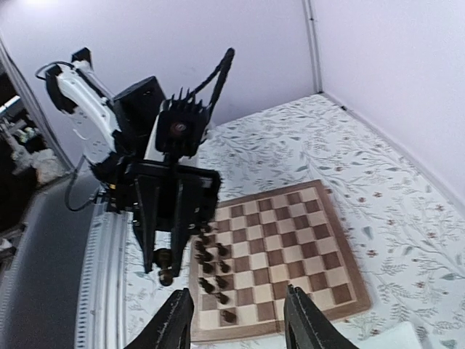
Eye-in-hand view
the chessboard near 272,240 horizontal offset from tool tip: right: 7 centimeters
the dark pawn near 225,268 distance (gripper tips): 33 centimeters
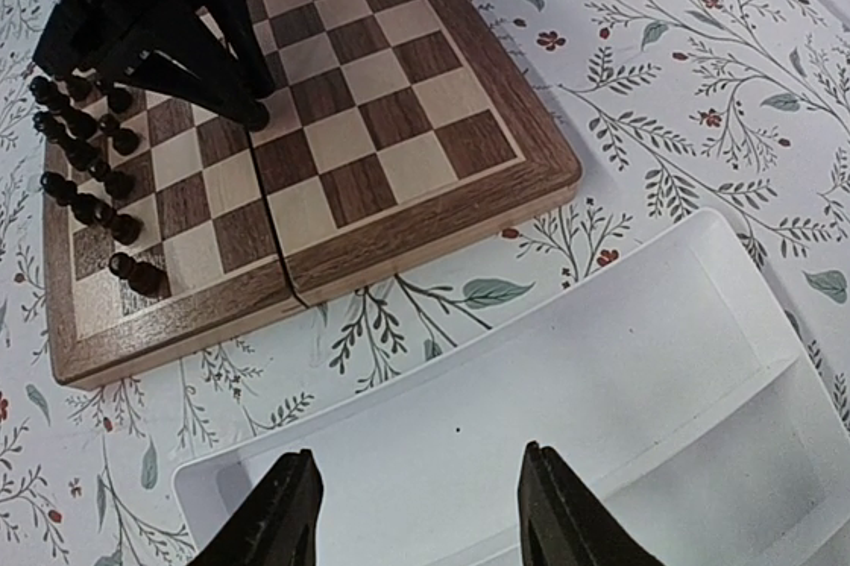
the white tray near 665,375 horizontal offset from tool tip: right: 12 centimeters
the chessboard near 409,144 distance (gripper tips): 17 centimeters
